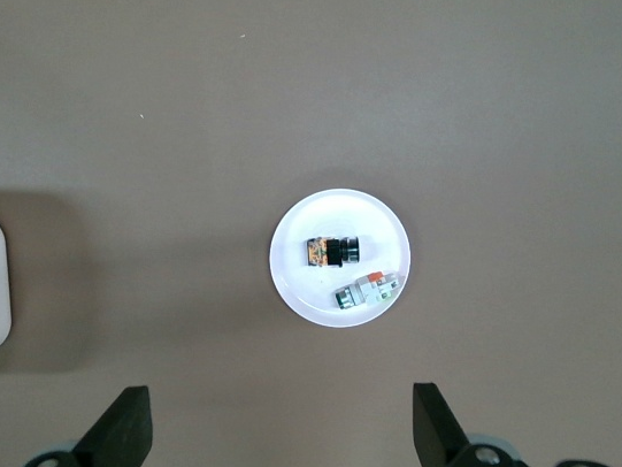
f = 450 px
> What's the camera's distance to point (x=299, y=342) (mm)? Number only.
618
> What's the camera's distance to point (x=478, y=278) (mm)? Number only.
604
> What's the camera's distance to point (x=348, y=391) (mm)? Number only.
626
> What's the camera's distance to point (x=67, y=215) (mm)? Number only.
599
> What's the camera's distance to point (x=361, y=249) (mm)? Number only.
597
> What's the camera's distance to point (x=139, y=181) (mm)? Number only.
592
